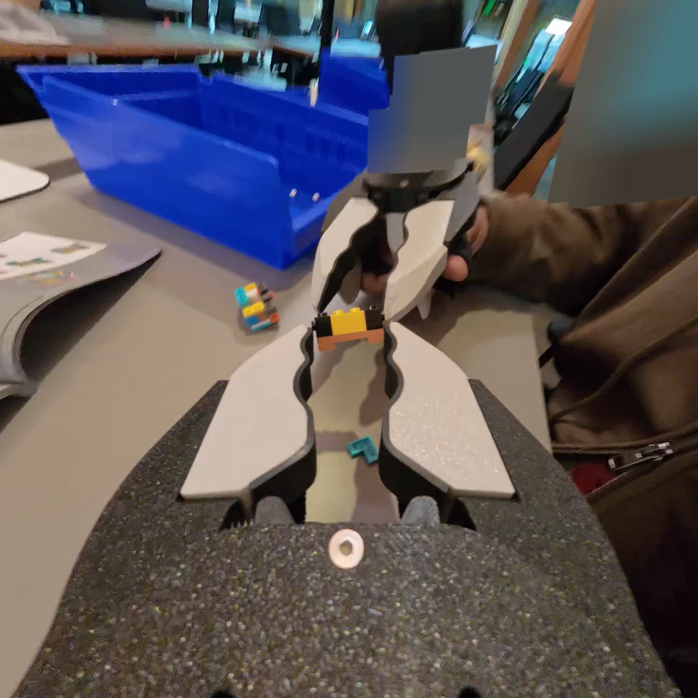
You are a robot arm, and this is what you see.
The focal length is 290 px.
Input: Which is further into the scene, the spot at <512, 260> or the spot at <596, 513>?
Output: The spot at <512, 260>
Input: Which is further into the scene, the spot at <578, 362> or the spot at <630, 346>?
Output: The spot at <578, 362>
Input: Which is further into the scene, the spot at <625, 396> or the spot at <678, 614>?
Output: The spot at <625, 396>
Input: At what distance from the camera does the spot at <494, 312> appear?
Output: 0.313 m
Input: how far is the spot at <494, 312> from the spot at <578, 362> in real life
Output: 0.089 m
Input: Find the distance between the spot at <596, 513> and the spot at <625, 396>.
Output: 0.085 m
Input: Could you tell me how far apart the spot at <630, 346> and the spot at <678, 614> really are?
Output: 0.161 m
